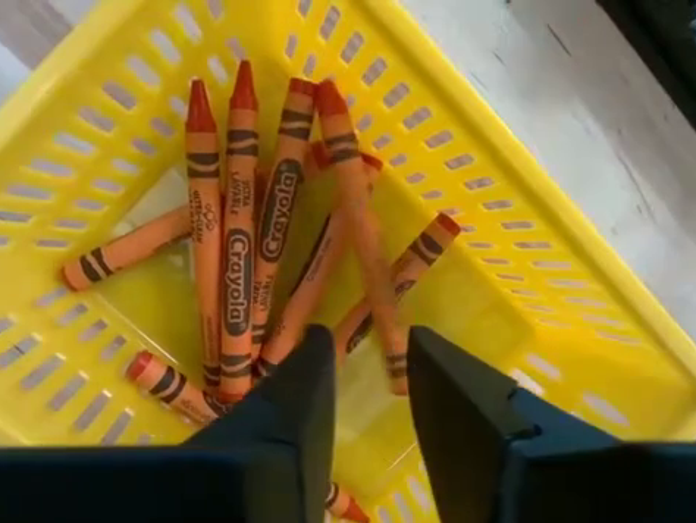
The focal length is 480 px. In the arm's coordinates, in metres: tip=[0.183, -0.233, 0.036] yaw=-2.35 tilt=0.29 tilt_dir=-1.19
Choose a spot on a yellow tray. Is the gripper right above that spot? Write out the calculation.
Yellow tray: at (12, 347)
Going straight down, the gripper lands at: (359, 319)
Offset right in the picture ≈ -0.082 m
Offset up in the picture ≈ 0.001 m
Picture right, in the arm's axes = (cos(yaw), sin(yaw)) = (cos(-2.35), sin(-2.35)) = (-0.703, -0.711)
Picture up, in the arm's axes = (-sin(yaw), cos(yaw)) = (0.711, -0.703)
Move = offset right × picture right + offset up × picture up = -0.082 × (-0.703, -0.711) + 0.001 × (0.711, -0.703) = (0.058, 0.058) m
Goal = tip + move = (0.183, -0.233) + (0.058, 0.058) = (0.241, -0.175) m
Length of the move = √(0.058² + 0.058²) = 0.082 m
Lined up (within 0.02 m)? 0.082 ≥ 0.02, so no
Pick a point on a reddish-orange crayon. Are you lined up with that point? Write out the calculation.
Reddish-orange crayon: at (287, 177)
Going straight down, the gripper lands at: (359, 319)
Offset right in the picture ≈ -0.021 m
Offset up in the picture ≈ 0.040 m
Picture right, in the arm's axes = (cos(yaw), sin(yaw)) = (cos(-2.35), sin(-2.35)) = (-0.703, -0.711)
Picture up, in the arm's axes = (-sin(yaw), cos(yaw)) = (0.711, -0.703)
Move = offset right × picture right + offset up × picture up = -0.021 × (-0.703, -0.711) + 0.040 × (0.711, -0.703) = (0.043, -0.013) m
Goal = tip + move = (0.183, -0.233) + (0.043, -0.013) = (0.226, -0.246) m
Length of the move = √(0.043² + (-0.013)²) = 0.045 m
Lined up (within 0.02 m)? 0.045 ≥ 0.02, so no
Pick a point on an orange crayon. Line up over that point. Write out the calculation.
Orange crayon: at (201, 127)
Going straight down, the gripper lands at: (359, 319)
Offset right in the picture ≈ -0.042 m
Offset up in the picture ≈ 0.051 m
Picture right, in the arm's axes = (cos(yaw), sin(yaw)) = (cos(-2.35), sin(-2.35)) = (-0.703, -0.711)
Picture up, in the arm's axes = (-sin(yaw), cos(yaw)) = (0.711, -0.703)
Move = offset right × picture right + offset up × picture up = -0.042 × (-0.703, -0.711) + 0.051 × (0.711, -0.703) = (0.066, -0.006) m
Goal = tip + move = (0.183, -0.233) + (0.066, -0.006) = (0.249, -0.239) m
Length of the move = √(0.066² + (-0.006)²) = 0.066 m
Lined up before moving (within 0.02 m)? 0.066 ≥ 0.02, so no
